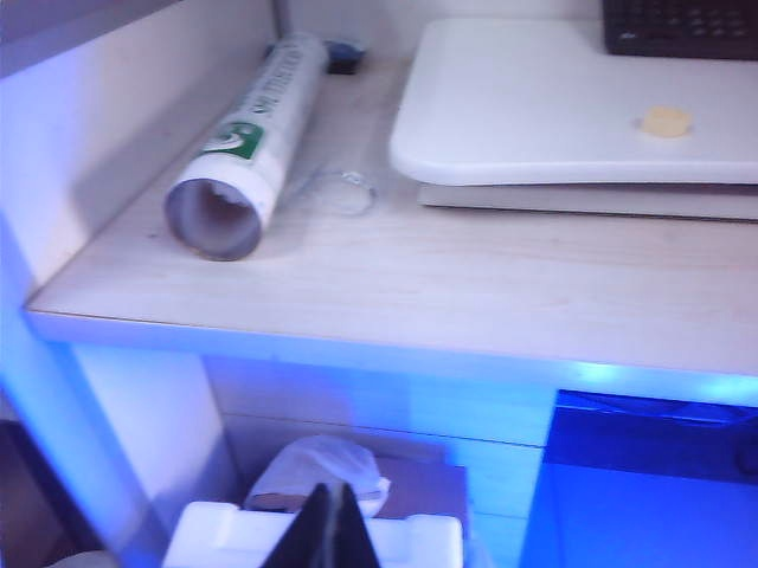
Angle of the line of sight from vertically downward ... 52 deg
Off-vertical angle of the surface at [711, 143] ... 90 deg
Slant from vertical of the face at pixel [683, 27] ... 74 deg
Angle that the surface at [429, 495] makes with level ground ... 0 deg
